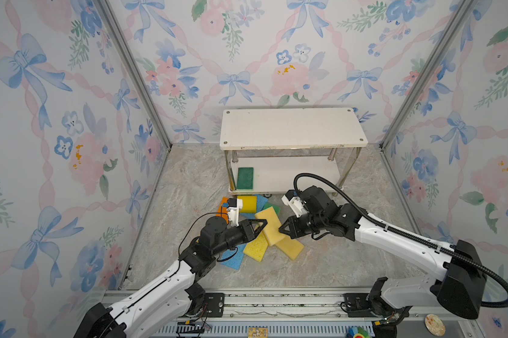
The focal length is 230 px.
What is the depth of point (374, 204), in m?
1.006
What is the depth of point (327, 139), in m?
0.764
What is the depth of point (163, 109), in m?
1.096
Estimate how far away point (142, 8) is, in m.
0.776
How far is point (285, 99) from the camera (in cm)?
105.7
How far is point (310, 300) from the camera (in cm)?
77.4
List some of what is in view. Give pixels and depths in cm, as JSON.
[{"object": "dark green scouring sponge", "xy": [245, 176], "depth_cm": 99.7}, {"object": "aluminium base rail", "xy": [227, 314], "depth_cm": 74.5}]
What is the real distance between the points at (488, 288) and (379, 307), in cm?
35.4
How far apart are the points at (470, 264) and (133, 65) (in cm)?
117.2
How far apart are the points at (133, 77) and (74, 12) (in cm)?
28.6
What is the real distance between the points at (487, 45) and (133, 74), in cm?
123.6
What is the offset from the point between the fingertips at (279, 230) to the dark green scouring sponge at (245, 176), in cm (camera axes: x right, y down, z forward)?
-13.5, -17.3, 23.4
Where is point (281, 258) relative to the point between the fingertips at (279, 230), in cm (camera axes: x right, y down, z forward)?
1.3, 13.5, 9.4
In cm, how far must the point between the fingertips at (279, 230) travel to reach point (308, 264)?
20.6
